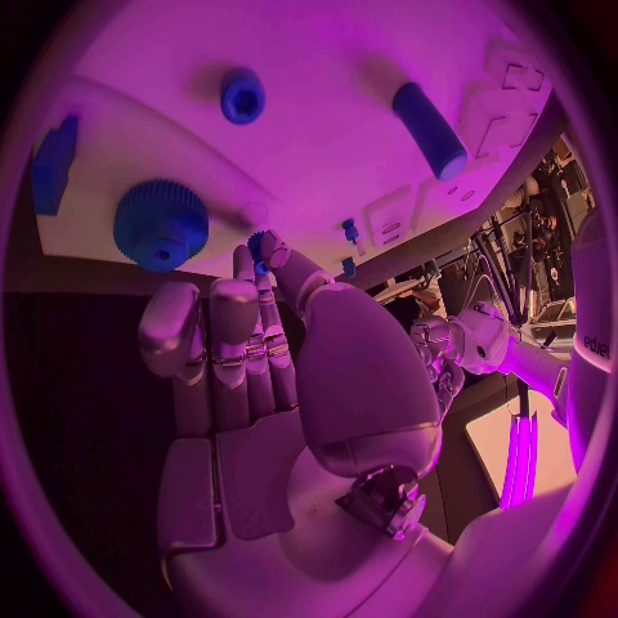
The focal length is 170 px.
Range to the surface at (325, 234)? Roughly is fine.
184 mm
closest to cam between the surface at (317, 151) and the surface at (303, 238)?
the surface at (317, 151)
Please estimate how far the surface at (165, 177) lies from the surface at (325, 234). Roughly is fine.
155 mm
Which is at a greater distance from the camera, the surface at (331, 197) or the surface at (210, 165)?
the surface at (331, 197)
How much distance separates the camera from the surface at (165, 177)? Roughly is fine.
62 mm
depth of the surface at (188, 165)
Roughly is fine.
64 mm
